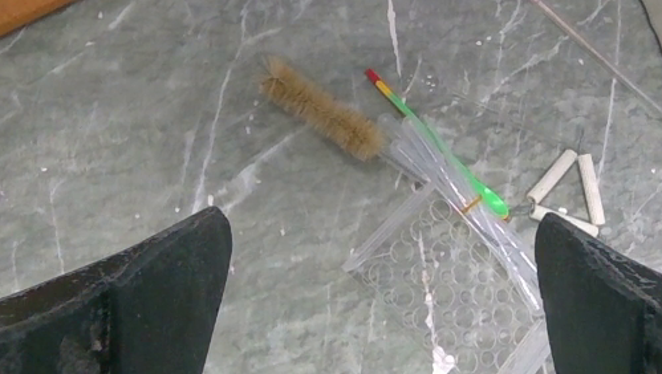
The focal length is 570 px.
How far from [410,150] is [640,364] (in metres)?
0.323

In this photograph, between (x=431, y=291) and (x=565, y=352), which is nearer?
(x=565, y=352)

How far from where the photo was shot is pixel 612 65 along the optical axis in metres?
0.453

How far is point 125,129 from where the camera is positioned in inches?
14.64

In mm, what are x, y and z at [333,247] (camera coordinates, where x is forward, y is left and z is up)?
(380, -3, -39)

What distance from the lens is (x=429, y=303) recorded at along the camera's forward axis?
1.259ft

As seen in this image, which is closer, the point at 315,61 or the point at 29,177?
the point at 29,177

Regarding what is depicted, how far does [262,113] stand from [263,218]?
7.1 centimetres

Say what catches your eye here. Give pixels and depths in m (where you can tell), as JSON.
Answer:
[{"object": "bristle brush", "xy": [321, 110], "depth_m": 0.376}, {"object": "white triangle", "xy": [567, 194], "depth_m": 0.420}, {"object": "single thin rod", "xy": [606, 65], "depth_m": 0.452}, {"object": "clear tube rack", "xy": [466, 291]}]

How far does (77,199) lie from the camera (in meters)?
0.359

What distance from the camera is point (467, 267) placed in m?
0.393

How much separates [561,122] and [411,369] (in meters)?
0.221

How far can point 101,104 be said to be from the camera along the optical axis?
1.222 ft

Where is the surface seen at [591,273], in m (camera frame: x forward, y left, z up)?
(0.101, -0.048, -0.016)

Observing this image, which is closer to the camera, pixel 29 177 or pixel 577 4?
pixel 29 177

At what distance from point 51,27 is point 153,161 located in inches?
4.19

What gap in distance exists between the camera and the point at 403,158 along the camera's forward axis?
1.300ft

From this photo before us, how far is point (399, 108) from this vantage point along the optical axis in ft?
1.330
